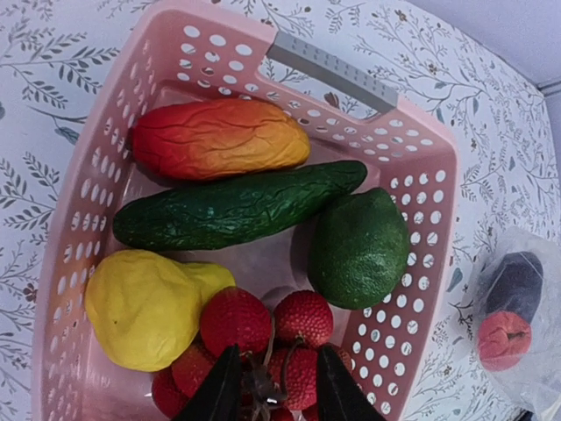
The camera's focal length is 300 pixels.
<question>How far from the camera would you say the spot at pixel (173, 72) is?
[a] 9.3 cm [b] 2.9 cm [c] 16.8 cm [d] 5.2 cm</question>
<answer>[c]</answer>
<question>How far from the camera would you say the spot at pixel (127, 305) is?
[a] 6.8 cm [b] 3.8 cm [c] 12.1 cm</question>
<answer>[c]</answer>
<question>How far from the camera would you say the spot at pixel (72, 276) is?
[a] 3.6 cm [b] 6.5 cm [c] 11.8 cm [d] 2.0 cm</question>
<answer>[c]</answer>
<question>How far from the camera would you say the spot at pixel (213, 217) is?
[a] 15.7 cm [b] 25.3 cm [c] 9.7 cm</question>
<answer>[a]</answer>
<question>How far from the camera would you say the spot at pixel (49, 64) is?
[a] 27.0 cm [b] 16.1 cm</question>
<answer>[b]</answer>
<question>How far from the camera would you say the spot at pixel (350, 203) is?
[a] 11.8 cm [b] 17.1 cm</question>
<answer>[b]</answer>
